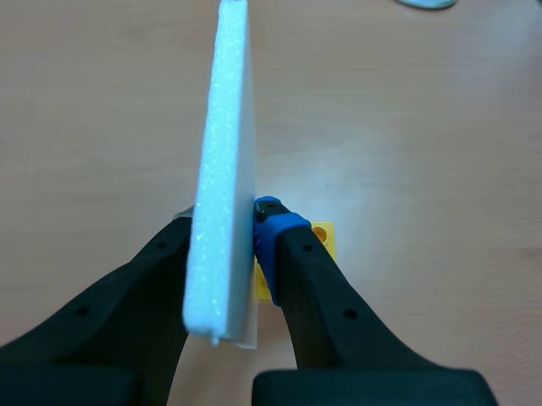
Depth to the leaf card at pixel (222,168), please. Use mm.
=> 71
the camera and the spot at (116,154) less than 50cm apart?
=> yep
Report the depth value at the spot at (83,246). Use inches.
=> 6.9
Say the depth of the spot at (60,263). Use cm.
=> 17.0
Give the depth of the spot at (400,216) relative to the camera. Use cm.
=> 20.8
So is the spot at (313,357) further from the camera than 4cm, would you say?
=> yep
